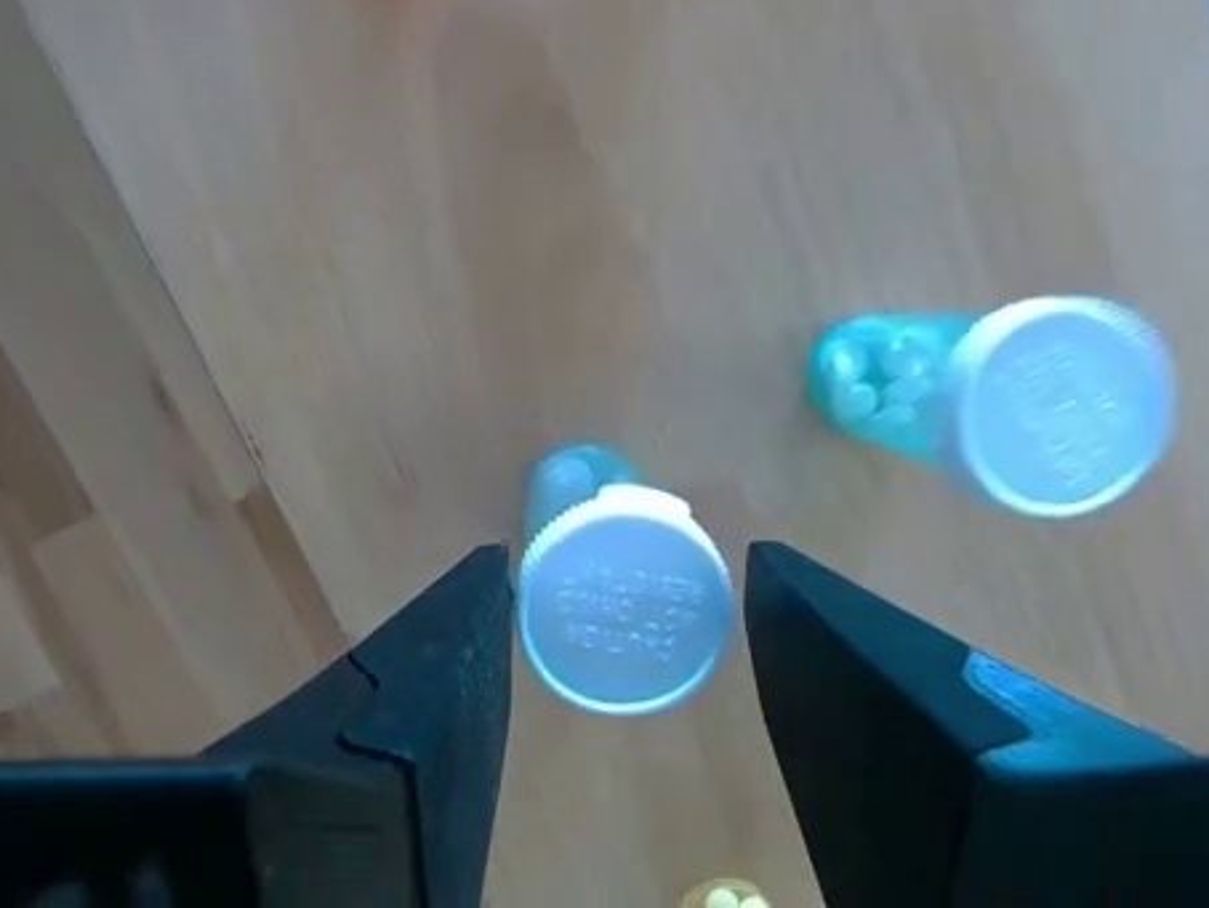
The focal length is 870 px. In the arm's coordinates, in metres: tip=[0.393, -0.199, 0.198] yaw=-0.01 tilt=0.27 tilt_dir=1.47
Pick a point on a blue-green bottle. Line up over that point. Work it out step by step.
Blue-green bottle: pixel (619, 597)
Going straight down, the gripper lands at: (643, 577)
Offset right in the picture ~ -0.004 m
Offset up in the picture ~ -0.001 m
Picture right, in the arm's axes = (cos(yaw), sin(yaw)) = (cos(-0.01), sin(-0.01)) = (1.000, -0.010)
Picture up, in the arm's axes = (-sin(yaw), cos(yaw)) = (0.010, 1.000)
Move = offset right * picture right + offset up * picture up = -0.004 * (1.000, -0.010) + (-0.001) * (0.010, 1.000) = (-0.004, -0.001) m
Goal = tip + move = (0.393, -0.199) + (-0.004, -0.001) = (0.389, -0.200) m
Length of the move = sqrt((-0.004)**2 + (-0.001)**2) = 0.004 m
Lined up before the move (within 0.02 m)? 0.004 < 0.02, so yes
